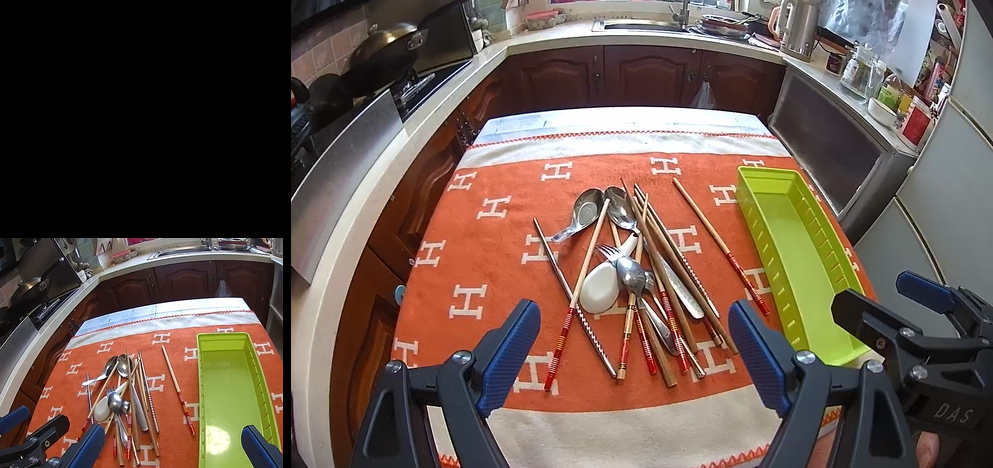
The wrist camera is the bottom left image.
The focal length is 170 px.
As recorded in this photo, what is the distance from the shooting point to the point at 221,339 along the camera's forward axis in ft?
1.110

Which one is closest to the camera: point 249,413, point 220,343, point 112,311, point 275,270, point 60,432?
point 60,432

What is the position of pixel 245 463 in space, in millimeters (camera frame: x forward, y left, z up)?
(172, -151, -163)

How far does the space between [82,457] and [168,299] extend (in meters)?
1.054

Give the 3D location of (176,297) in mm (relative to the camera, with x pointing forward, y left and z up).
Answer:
(1008, -209, 362)

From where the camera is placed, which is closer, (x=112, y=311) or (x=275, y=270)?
(x=275, y=270)

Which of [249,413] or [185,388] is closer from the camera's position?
[249,413]

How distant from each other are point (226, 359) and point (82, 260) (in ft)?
4.014

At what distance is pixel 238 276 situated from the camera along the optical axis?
820 millimetres

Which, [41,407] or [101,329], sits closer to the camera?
[41,407]

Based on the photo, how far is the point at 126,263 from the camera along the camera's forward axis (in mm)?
1086

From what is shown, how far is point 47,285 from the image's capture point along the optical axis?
0.729m

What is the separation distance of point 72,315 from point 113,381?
1.726ft

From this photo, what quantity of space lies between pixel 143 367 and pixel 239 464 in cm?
28.5

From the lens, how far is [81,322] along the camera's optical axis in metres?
0.835

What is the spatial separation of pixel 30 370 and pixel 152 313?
482mm

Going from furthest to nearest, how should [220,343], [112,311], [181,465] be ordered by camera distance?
1. [112,311]
2. [220,343]
3. [181,465]

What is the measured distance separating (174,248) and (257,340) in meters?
1.215

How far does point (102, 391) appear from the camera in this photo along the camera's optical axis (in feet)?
1.171

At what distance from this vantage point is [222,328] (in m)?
0.415

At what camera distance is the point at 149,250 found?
50.91 inches

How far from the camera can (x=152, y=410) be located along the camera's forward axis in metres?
0.293

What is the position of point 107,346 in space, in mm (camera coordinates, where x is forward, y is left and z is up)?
(502, 103, 21)
